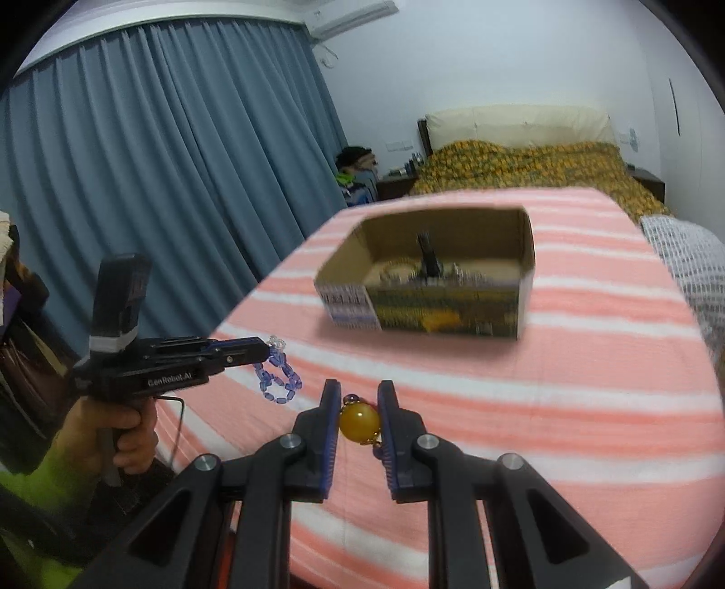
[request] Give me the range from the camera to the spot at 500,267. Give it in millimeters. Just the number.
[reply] 394
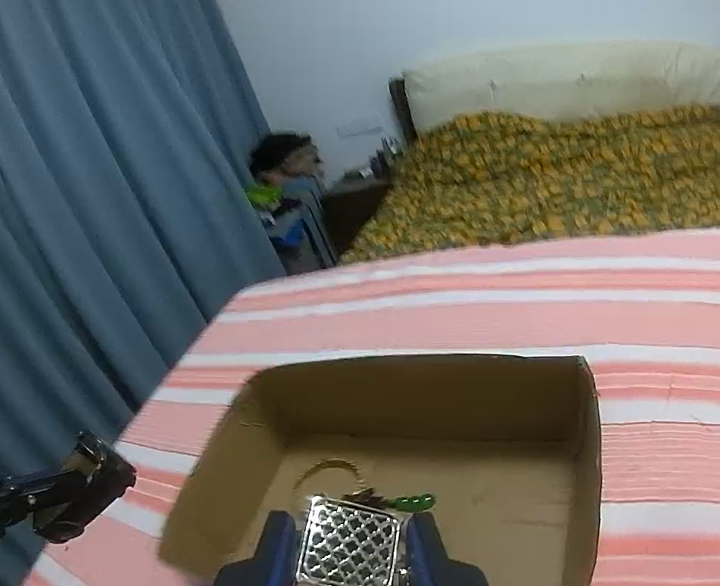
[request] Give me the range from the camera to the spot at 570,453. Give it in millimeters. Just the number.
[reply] 317
